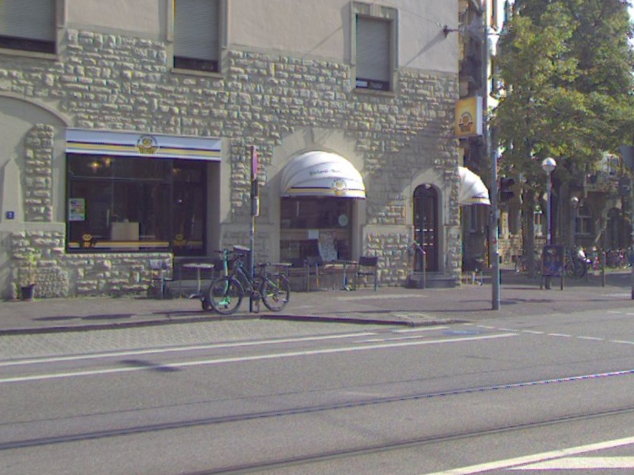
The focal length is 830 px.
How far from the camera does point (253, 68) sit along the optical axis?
20697 millimetres

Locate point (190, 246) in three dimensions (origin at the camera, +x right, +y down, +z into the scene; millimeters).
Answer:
(-3084, 207, 20810)

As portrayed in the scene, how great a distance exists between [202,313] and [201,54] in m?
7.41

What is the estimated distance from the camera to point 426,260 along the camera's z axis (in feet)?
77.5

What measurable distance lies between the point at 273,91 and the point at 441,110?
523cm

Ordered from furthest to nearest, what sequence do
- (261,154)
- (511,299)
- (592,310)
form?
(261,154)
(511,299)
(592,310)

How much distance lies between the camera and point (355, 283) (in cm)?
2137

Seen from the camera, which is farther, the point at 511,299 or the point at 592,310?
the point at 511,299

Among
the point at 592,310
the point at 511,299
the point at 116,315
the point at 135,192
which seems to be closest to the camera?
the point at 116,315

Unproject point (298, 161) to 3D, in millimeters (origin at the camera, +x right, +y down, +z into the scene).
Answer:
(-440, -1807, 20601)

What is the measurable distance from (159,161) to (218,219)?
202 centimetres

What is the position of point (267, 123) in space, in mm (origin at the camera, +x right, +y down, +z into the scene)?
(-1221, -2757, 20916)

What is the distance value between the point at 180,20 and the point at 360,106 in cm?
518

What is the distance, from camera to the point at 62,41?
18524 mm

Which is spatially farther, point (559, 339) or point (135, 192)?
point (135, 192)

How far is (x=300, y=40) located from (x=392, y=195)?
15.5 feet

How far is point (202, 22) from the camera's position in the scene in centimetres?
2035

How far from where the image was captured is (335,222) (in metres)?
22.3

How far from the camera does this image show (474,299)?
18.2 meters

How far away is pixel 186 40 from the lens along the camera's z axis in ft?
66.0

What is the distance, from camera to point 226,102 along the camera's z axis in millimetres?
20331

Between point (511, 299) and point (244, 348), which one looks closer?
point (244, 348)

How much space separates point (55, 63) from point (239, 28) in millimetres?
4510
